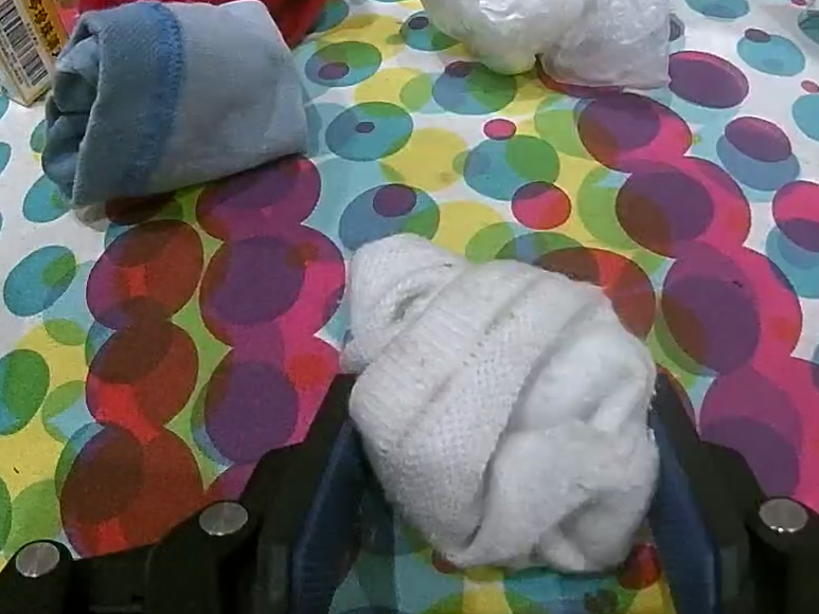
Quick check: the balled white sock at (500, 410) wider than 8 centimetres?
No
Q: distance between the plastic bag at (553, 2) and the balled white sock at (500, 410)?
11.4 centimetres
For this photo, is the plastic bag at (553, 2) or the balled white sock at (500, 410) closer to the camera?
The balled white sock
